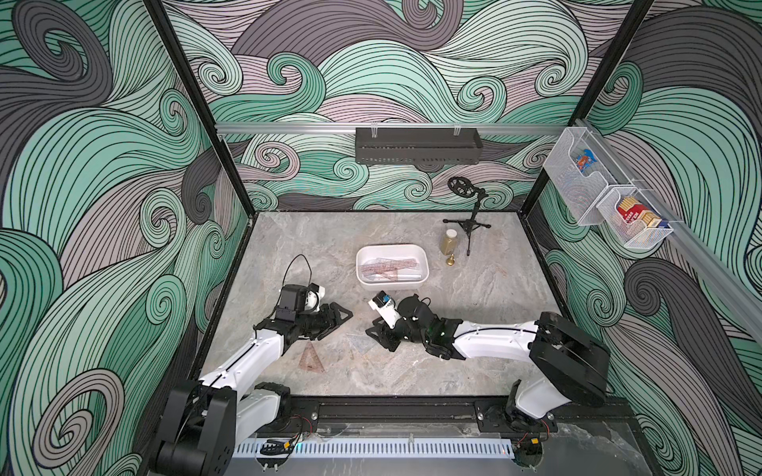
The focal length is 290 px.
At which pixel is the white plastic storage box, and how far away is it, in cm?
(387, 267), 103.9 cm
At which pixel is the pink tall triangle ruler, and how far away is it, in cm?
(391, 275), 102.6 cm
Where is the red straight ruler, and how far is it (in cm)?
(380, 265), 104.6 cm
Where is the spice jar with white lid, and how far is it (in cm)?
(449, 240), 103.2 cm
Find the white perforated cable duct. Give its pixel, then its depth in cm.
(481, 445), 71.1 cm
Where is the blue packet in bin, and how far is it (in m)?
(587, 158), 0.849 m
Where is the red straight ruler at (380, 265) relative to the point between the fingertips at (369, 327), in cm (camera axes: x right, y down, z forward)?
3.7, -15.2, 22.1
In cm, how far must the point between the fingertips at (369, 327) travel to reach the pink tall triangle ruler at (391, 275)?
24.6
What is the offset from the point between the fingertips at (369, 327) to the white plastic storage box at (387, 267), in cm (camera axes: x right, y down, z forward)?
6.2, -14.7, 21.4
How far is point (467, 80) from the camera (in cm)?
87.4
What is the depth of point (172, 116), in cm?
80.4
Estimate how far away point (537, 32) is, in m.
0.78
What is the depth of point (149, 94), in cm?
72.5
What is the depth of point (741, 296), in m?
0.52
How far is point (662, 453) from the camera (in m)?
0.68
